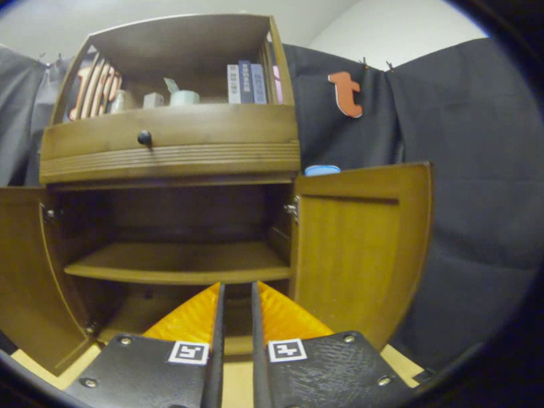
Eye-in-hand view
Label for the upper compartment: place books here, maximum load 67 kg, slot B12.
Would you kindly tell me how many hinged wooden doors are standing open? Two wooden doors
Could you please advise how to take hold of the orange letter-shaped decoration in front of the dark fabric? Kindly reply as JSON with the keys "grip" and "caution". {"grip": "hold it gently by its edges", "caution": "avoid pulling on the dark fabric behind it"}
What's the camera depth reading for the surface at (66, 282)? About 27.5 centimeters.
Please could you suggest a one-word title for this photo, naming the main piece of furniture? Cabinet
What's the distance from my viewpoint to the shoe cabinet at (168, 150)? About 30.9 centimeters.
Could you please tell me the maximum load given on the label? 67 kg
